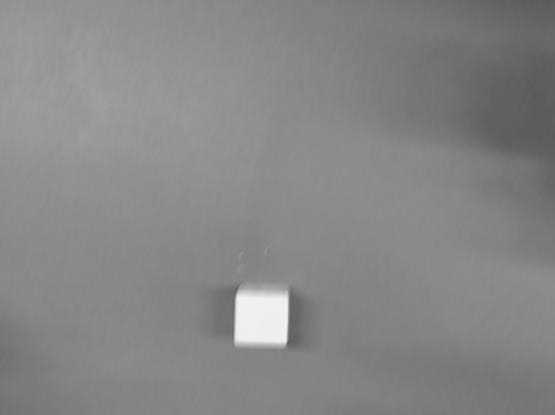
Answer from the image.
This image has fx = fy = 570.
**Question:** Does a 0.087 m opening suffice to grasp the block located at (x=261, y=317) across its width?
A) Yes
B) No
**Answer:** A) Yes

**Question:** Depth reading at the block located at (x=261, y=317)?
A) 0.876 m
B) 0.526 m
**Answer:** B) 0.526 m

